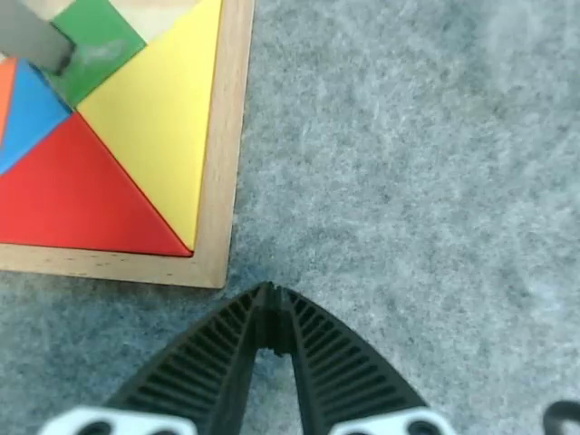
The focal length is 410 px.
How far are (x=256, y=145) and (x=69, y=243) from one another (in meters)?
0.072

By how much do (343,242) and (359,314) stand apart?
0.024 m

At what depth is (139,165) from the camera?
0.458 ft

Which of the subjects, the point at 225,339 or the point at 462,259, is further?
the point at 462,259

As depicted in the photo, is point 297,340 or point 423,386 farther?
point 423,386

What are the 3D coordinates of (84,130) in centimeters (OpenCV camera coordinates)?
(-7.5, -3.1, 14.3)

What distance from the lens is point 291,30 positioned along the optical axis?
6.01 inches

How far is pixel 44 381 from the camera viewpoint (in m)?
0.141

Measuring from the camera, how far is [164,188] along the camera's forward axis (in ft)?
0.451

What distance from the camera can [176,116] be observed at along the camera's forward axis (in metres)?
0.141

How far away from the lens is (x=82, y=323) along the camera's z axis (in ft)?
0.469

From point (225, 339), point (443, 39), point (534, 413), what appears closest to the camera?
point (225, 339)

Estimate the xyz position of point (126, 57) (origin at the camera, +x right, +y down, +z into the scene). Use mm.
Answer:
(-62, -57, 147)

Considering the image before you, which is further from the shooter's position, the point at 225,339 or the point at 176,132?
the point at 176,132

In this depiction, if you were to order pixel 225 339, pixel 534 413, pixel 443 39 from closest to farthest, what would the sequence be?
1. pixel 225 339
2. pixel 534 413
3. pixel 443 39

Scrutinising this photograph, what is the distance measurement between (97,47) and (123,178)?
5.1 cm

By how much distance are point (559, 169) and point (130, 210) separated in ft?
0.469

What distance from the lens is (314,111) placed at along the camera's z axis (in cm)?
14.7

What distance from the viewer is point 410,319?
0.435 ft

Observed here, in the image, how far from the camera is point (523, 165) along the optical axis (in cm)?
13.7

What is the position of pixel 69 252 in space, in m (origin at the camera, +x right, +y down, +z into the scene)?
(-0.078, 0.012, 0.138)

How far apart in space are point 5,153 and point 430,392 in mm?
166

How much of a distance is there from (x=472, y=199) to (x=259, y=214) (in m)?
0.072
